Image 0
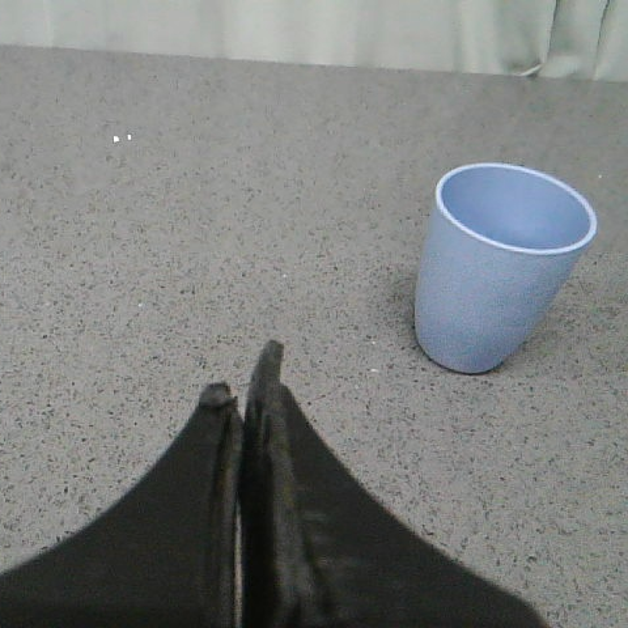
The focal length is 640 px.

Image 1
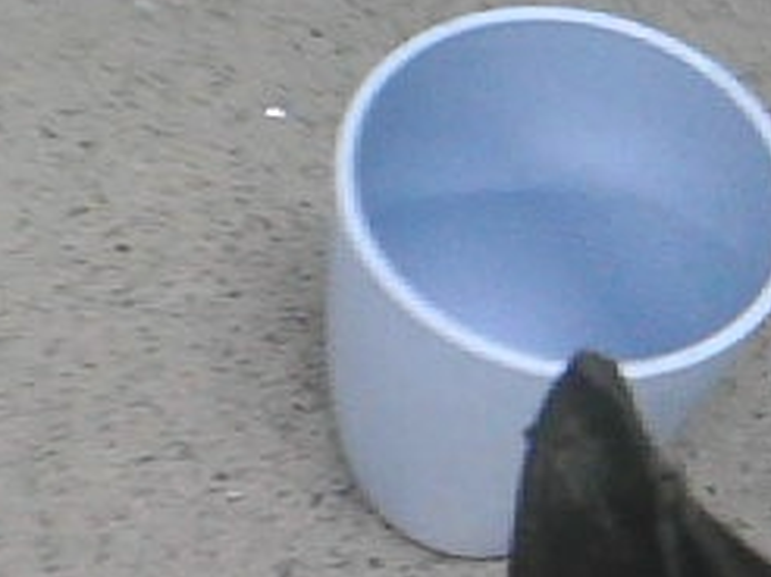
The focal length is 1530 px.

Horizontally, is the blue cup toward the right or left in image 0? right
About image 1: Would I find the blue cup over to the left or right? right
